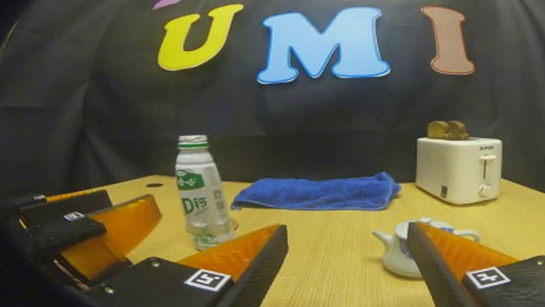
farther from viewpoint the white teapot at (393, 255) vs the white toaster at (459, 168): white toaster
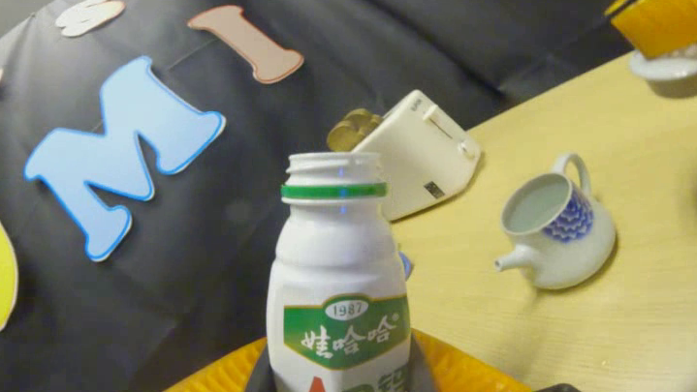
farther from viewpoint the toaster at (422, 152) vs the uncapped bottle at (338, 313): toaster
